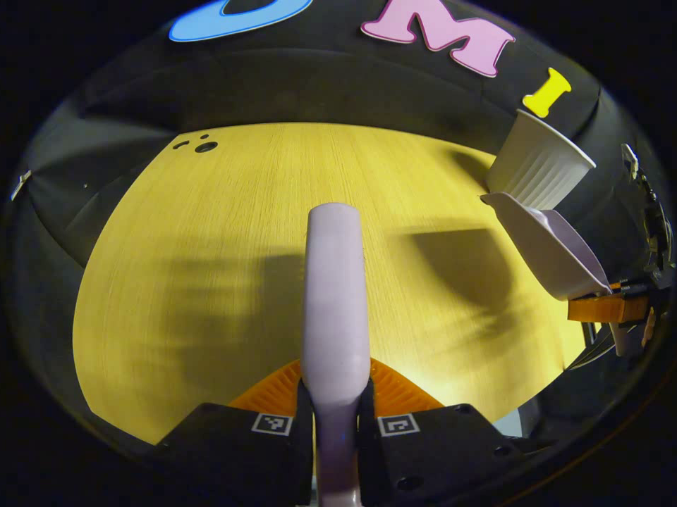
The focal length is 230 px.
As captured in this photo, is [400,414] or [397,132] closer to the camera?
[400,414]

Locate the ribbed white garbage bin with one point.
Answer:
(538, 172)

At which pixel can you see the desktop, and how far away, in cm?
(220, 233), 26.6 cm

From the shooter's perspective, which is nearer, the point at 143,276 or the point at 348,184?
the point at 143,276

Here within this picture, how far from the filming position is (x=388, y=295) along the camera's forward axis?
251 millimetres

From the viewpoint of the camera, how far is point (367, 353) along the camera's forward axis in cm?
10.6

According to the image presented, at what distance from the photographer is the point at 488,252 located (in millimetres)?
315

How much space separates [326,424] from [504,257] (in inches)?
15.24

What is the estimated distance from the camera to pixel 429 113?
0.458 metres

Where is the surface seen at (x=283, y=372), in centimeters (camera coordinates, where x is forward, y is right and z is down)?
(11.0, -3.1, 7.7)

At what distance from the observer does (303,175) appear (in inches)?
14.03

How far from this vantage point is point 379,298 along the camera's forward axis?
0.248 metres

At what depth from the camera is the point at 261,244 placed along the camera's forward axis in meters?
0.265

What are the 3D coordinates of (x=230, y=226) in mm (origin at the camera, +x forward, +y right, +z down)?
(275, -143, -42)

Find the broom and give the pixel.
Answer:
[336,296]

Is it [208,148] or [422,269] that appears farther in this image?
[208,148]

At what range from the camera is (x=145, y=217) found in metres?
0.262

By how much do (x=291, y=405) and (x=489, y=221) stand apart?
449 mm

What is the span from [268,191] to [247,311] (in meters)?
0.210

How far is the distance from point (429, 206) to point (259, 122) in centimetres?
48.8

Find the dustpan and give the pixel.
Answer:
[549, 246]
